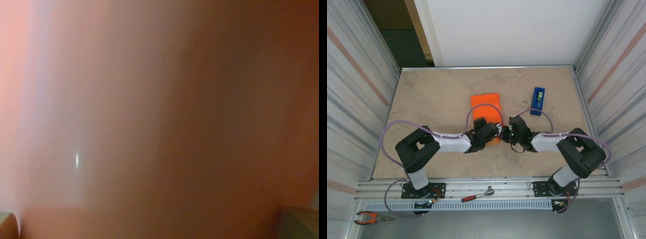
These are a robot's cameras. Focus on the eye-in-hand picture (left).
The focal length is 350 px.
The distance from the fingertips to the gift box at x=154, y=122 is 0.04 metres.
